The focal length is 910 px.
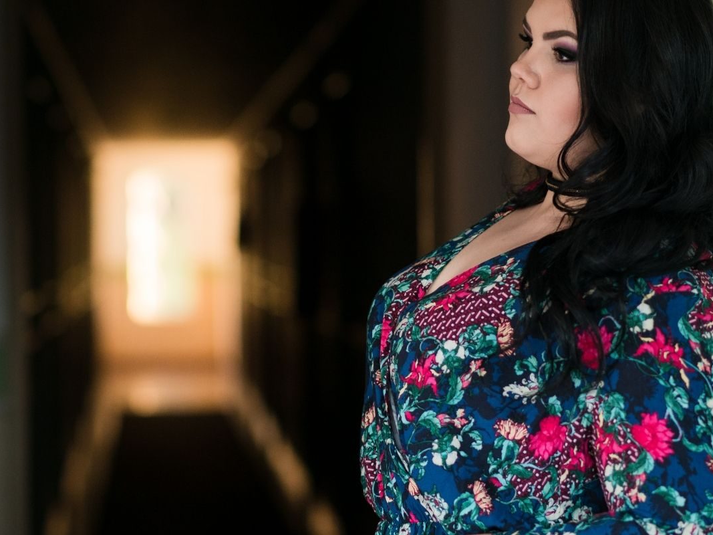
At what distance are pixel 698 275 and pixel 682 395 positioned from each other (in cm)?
16

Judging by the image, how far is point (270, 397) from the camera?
7.11 meters

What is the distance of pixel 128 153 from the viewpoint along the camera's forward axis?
11.7 meters

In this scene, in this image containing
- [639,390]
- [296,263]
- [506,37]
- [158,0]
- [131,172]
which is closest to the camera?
[639,390]

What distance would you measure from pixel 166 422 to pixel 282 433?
4.99ft

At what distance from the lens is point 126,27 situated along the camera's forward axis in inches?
185

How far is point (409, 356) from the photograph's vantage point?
1.23 meters

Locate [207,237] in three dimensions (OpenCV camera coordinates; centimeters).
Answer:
(-212, -42, 1286)

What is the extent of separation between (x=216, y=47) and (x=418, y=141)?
116 inches

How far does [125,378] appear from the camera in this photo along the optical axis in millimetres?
10153

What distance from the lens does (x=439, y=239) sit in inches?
102

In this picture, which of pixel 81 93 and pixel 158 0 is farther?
pixel 81 93

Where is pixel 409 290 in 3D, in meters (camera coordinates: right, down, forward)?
(0.08, 0.03, 1.39)

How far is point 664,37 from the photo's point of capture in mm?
1139

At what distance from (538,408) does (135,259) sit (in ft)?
39.9

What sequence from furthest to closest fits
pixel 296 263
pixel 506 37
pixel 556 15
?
pixel 296 263, pixel 506 37, pixel 556 15

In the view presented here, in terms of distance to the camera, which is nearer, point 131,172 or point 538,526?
point 538,526

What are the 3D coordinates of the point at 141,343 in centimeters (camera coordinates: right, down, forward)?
(-287, 102, 1203)

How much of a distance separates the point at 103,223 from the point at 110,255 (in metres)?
0.52

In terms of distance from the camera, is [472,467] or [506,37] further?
[506,37]

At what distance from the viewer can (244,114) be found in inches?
320

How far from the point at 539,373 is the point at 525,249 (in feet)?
0.57

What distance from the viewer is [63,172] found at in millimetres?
5228
